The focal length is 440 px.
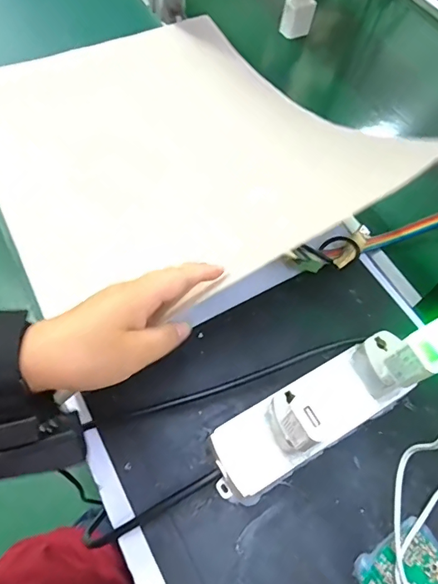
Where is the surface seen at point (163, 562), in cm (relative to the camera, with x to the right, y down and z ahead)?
(-3.8, 18.7, 31.0)

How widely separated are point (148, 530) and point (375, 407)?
7.52 inches

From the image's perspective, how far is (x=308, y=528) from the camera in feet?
1.079

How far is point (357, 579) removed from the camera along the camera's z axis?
1.027 ft

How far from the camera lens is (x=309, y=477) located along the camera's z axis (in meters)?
0.345

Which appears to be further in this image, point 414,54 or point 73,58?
point 414,54

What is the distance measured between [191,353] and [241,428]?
0.087 meters

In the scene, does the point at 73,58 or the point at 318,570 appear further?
the point at 73,58

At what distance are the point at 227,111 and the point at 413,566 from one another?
60.4 centimetres

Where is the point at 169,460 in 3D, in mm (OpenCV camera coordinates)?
(-38, 130, 346)

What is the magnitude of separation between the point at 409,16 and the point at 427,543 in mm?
865

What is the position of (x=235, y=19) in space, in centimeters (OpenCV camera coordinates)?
(7.4, -119.4, 192.8)

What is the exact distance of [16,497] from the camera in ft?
1.772

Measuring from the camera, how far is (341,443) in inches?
14.17

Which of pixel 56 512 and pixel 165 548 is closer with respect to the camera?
pixel 165 548

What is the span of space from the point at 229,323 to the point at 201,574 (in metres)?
0.193

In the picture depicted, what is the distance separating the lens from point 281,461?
0.318 m

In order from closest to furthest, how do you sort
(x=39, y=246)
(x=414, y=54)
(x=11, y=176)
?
(x=11, y=176)
(x=39, y=246)
(x=414, y=54)

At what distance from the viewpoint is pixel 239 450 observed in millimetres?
323

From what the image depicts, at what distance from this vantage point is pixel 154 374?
14.84 inches

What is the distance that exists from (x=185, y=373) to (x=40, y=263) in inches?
13.63

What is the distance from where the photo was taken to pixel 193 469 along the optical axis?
343mm

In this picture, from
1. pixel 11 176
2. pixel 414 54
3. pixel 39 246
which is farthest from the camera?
pixel 414 54
